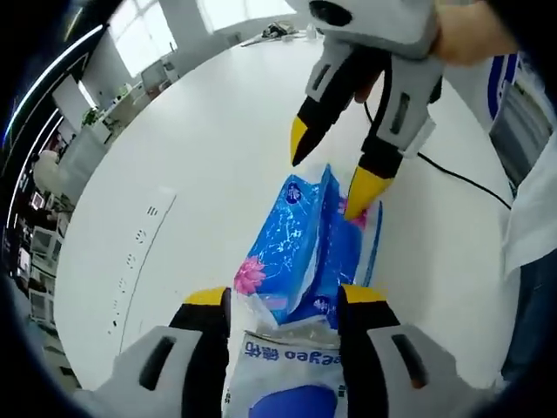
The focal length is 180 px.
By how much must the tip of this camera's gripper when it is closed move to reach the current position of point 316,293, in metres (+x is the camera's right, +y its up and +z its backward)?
(0.028, -0.020, -0.012)

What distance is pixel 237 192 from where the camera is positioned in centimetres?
21.0

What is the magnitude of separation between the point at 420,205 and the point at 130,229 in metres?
0.402

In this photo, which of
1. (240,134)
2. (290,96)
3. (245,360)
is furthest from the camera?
(290,96)

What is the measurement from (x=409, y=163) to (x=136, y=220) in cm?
40.6

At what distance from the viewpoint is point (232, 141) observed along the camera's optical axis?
10.21 inches

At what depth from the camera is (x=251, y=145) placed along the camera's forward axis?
0.246 m

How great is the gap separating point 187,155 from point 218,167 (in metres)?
0.084

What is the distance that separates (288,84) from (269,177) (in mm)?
260

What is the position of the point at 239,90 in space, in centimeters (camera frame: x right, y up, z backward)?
(-10.6, 27.5, -36.1)

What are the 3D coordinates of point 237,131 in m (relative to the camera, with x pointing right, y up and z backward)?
(-0.077, 0.122, -0.272)

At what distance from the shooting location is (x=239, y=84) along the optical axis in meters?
0.381

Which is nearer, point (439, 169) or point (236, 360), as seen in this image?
point (236, 360)

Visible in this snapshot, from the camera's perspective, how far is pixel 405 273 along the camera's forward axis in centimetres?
13.5

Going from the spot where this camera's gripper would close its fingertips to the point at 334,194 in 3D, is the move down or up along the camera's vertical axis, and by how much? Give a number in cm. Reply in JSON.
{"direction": "up", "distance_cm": 6.1}

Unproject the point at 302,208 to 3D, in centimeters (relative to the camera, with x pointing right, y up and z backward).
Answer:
(1.7, -0.2, -17.6)

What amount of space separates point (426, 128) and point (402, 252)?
0.391 feet

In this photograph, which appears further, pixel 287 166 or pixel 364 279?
pixel 287 166

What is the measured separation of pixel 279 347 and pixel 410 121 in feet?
0.565

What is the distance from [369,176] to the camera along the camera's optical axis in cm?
10.9

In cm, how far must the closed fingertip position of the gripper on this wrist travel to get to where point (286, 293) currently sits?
1.3

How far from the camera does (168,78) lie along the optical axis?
1641mm

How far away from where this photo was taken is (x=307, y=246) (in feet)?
0.440

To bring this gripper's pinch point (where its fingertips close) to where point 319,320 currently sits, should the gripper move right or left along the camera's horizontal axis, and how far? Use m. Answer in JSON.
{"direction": "right", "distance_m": 0.029}

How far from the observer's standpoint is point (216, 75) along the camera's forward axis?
48.7cm

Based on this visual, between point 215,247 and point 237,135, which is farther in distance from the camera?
point 237,135

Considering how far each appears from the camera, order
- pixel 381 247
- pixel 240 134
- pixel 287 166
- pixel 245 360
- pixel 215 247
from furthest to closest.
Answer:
pixel 240 134, pixel 287 166, pixel 215 247, pixel 381 247, pixel 245 360
